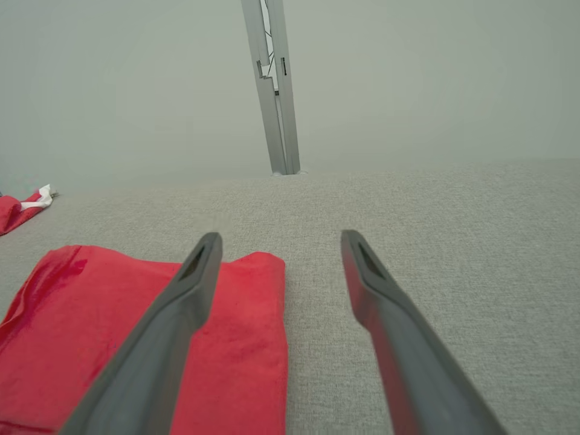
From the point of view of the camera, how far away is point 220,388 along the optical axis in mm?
169

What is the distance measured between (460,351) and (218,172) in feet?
2.285

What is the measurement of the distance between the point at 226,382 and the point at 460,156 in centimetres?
70.6

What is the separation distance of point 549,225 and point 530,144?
489mm

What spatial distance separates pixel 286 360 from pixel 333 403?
0.120 feet

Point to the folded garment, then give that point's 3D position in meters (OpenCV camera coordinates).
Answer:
(93,322), at (-0.130, 0.071, 0.189)

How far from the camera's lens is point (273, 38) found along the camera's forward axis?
0.604 m

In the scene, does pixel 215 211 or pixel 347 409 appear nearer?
pixel 347 409

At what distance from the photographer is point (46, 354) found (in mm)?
178

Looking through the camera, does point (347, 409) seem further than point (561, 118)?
No

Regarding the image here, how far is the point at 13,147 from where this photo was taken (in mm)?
825

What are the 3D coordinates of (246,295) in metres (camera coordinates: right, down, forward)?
(-0.031, 0.057, 0.214)

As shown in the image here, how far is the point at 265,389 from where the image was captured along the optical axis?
0.551 feet

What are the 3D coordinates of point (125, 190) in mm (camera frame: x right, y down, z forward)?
(-275, -45, 482)

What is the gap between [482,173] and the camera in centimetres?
39.4

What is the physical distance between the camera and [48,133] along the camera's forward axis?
0.785 meters

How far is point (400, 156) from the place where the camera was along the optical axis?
706 mm

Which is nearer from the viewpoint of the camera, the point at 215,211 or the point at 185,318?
the point at 185,318
